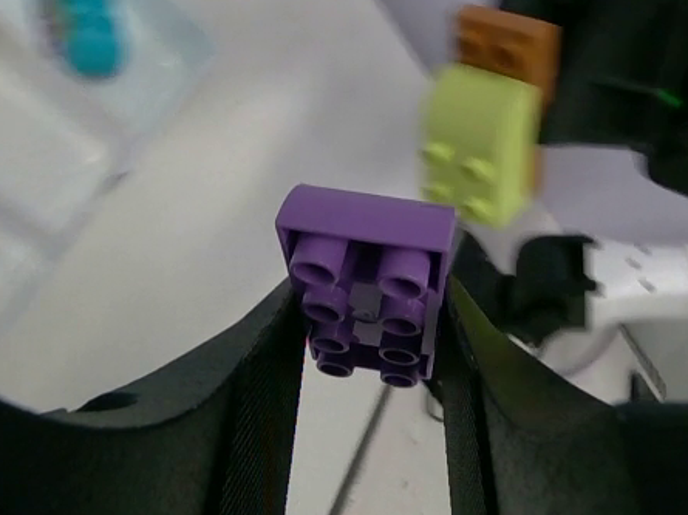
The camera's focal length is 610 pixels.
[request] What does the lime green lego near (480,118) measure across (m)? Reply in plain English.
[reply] About 0.038 m across.
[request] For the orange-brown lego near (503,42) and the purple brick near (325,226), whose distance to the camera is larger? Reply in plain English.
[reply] The orange-brown lego is farther.
